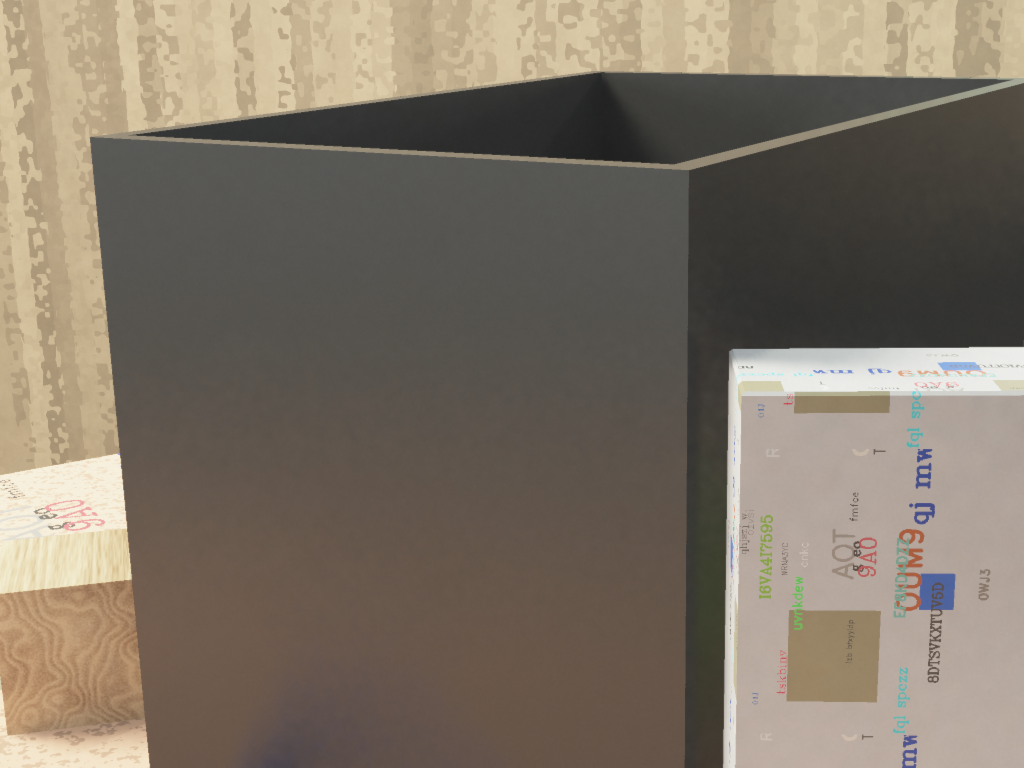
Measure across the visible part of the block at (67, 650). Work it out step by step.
Physical size ≈ 7.6 cm
Edge pixels: (57, 535), (75, 726)
Size in pixels = √((75 − 57)² + (726 − 535)²) = 192 px
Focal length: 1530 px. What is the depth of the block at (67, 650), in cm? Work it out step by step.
Distance from the camera = focal length × physical size ÷ size in pixels = 1530 × 7.6 ÷ 192 = 60.6 cm
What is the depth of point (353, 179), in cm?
40.5
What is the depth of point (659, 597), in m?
0.382
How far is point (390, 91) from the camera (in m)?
3.003
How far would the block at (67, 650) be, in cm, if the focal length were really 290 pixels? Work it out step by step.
Distance from the camera = focal length × physical size ÷ size in pixels = 290 × 7.6 ÷ 192 = 11.5 cm
